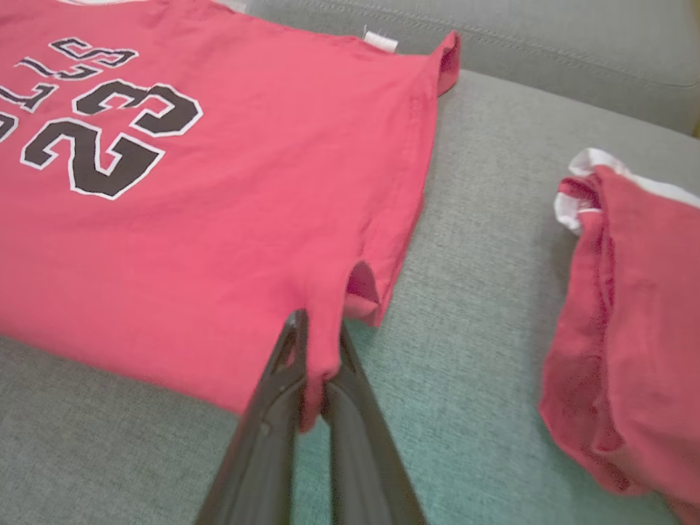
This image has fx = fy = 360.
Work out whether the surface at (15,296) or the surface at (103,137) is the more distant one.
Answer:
The surface at (103,137)
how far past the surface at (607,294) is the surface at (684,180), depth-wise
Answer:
112 mm
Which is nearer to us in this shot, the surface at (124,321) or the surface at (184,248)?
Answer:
The surface at (124,321)
